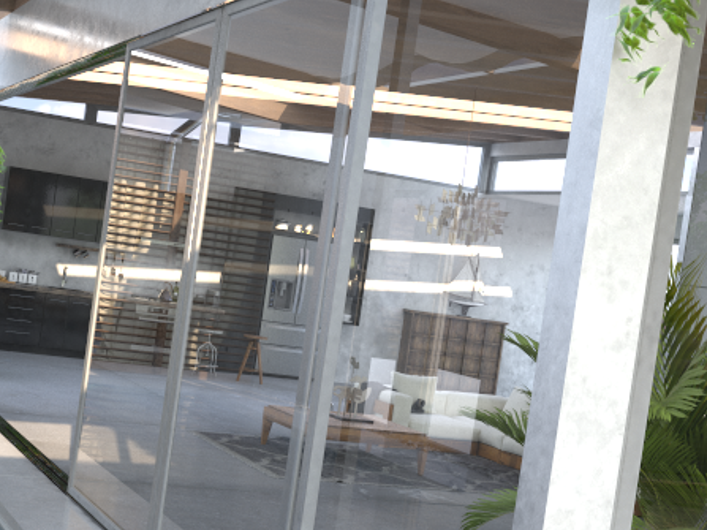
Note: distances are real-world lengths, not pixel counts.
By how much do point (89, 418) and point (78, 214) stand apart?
10.2 meters

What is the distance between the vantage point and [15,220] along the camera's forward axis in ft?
58.1

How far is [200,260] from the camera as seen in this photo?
6606 millimetres

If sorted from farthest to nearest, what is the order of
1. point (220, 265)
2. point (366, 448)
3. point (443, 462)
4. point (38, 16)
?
point (38, 16), point (220, 265), point (366, 448), point (443, 462)

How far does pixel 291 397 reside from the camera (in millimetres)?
5330

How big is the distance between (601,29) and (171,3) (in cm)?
431

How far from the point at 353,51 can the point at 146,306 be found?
2.60 meters

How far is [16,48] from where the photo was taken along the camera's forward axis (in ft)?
39.5

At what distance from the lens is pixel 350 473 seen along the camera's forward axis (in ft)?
16.3

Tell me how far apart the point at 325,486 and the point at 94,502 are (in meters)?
3.05

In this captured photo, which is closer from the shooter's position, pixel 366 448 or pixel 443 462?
pixel 443 462

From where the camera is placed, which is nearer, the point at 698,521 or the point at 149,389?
the point at 698,521

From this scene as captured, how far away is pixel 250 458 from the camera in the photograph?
565 centimetres

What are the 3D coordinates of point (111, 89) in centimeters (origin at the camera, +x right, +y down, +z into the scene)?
(-284, -205, 1652)

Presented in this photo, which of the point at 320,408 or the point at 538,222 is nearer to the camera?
the point at 538,222

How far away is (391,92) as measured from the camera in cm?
507

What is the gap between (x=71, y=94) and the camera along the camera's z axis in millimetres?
17453

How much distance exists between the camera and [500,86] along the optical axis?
4.33 m

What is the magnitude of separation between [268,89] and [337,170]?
3.17 feet

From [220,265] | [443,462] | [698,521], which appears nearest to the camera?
[698,521]

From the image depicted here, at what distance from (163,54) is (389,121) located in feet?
9.64

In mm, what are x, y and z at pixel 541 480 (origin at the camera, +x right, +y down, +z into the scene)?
(491, 562, 3641)

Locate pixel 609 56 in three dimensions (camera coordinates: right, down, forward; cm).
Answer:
(66, -53, 362)
